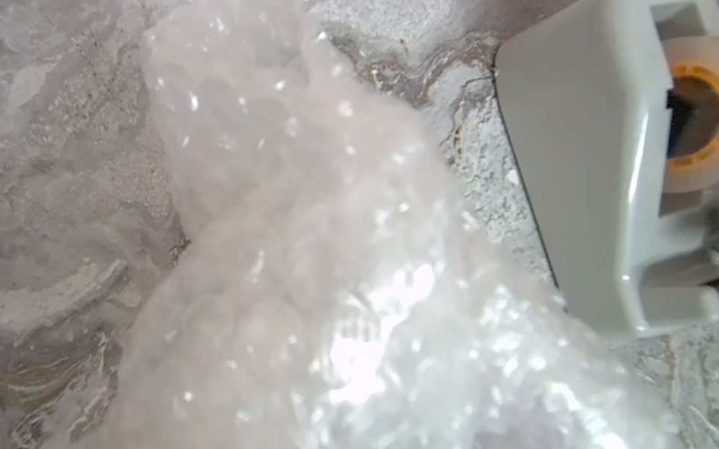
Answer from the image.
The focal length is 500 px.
Prompt: From where the camera is, is point (60, 167) the more distant one compared to point (511, 190)? (yes/no)
Response: No.

Prompt: From where the camera is, is point (717, 361) the more distant one compared to point (703, 211)? (yes/no)
Response: Yes.

Prompt: From where the camera is, is point (68, 352) the more distant one compared to point (353, 46)? (yes/no)
Response: No.

Prompt: For this image, determine the depth of point (716, 294). Report lengths in centimeters.
Response: 19.9

